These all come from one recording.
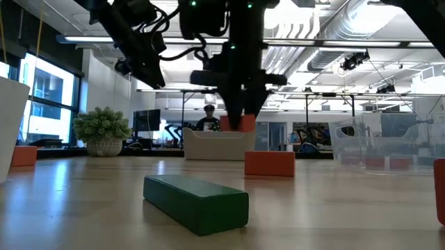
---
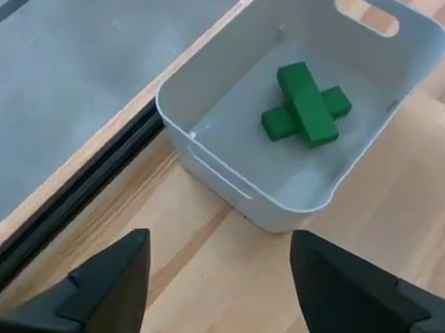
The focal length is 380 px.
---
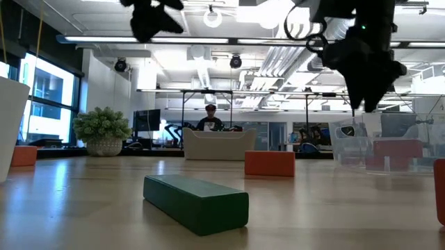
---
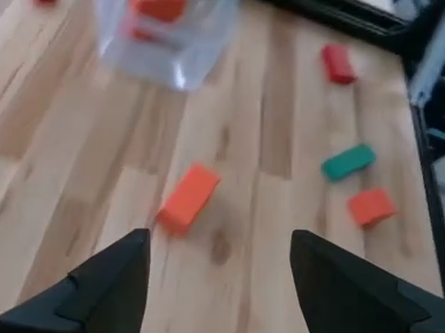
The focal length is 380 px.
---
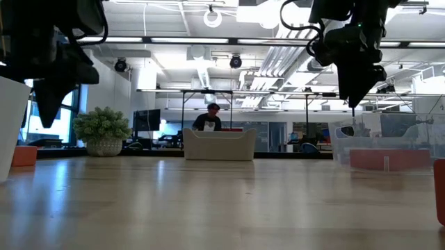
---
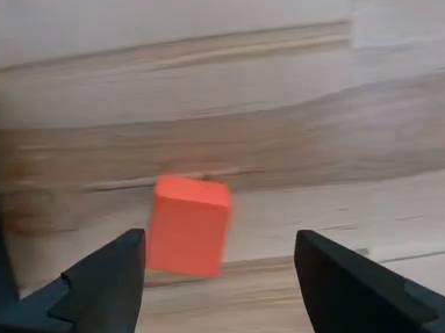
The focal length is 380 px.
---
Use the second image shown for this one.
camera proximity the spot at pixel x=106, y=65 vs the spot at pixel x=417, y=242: The spot at pixel x=417, y=242.
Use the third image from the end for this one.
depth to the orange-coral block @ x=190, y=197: 33.1 centimetres.
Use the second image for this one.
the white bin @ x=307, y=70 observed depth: 33.5 centimetres.
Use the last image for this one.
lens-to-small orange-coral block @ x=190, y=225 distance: 14.0 centimetres.
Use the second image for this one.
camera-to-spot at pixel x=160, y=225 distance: 30.0 centimetres.
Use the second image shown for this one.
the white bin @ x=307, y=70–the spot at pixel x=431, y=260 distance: 18.2 centimetres.
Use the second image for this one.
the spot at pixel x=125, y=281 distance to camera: 7.3 centimetres.
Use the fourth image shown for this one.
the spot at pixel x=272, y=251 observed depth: 36.6 centimetres.
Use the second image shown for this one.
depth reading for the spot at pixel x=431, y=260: 29.7 centimetres.
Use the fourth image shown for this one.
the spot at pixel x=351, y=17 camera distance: 61.2 centimetres.
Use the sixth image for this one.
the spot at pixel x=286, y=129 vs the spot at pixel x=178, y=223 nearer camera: The spot at pixel x=178, y=223.
